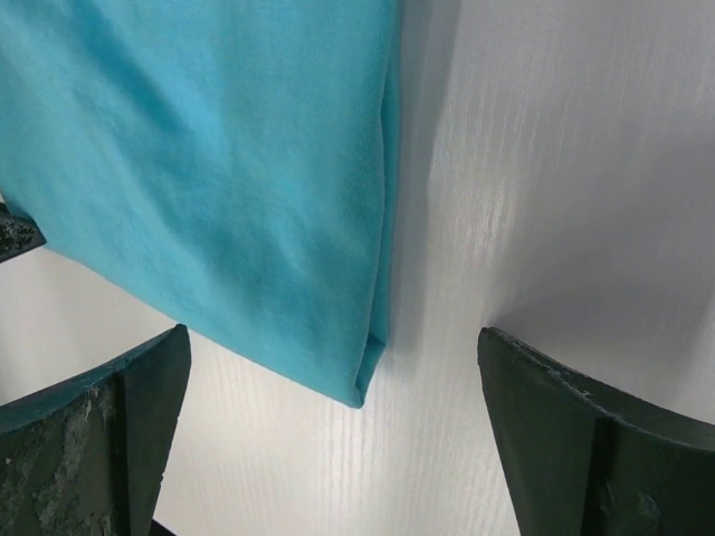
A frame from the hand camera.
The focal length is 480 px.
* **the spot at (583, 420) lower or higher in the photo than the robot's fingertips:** Lower.
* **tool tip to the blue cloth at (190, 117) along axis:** 0.072m.
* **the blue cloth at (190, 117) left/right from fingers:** 0.051m left.
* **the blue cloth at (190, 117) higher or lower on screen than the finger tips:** Higher.
